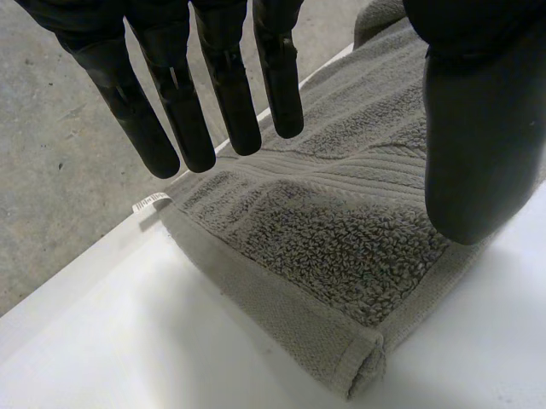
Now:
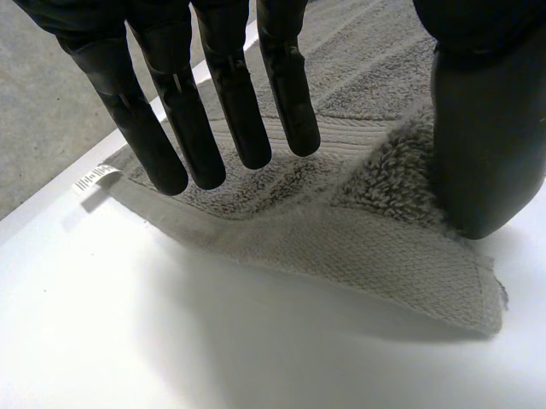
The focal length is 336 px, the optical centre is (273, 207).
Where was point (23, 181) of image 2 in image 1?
[106, 210]
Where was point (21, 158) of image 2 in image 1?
[107, 184]
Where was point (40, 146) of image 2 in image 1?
[127, 171]
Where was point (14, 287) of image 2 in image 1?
[108, 383]
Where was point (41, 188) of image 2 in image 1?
[124, 220]
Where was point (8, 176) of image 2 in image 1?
[91, 205]
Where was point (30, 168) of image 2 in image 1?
[114, 196]
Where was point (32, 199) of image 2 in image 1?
[115, 232]
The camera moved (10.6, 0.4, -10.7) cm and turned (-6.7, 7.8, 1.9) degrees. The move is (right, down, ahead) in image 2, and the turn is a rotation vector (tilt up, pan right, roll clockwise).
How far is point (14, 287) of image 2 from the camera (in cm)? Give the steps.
Same point in image 1: (108, 383)
Lens distortion: small
Without the rotation = (108, 383) rotated by (6.7, -7.8, -1.9) degrees = (64, 353)
Shift in y = 353 - 287 = 66 px
Pixels from centre = 353 - 207 = 146 px
Depth = (focal length * move down - pixels from centre * move ahead) / shift = (336 * 0.4 - 146 * (-10.7)) / 66 = (134.4 - (-1562.2)) / 66 = 1696.6 / 66 = 25.7 cm
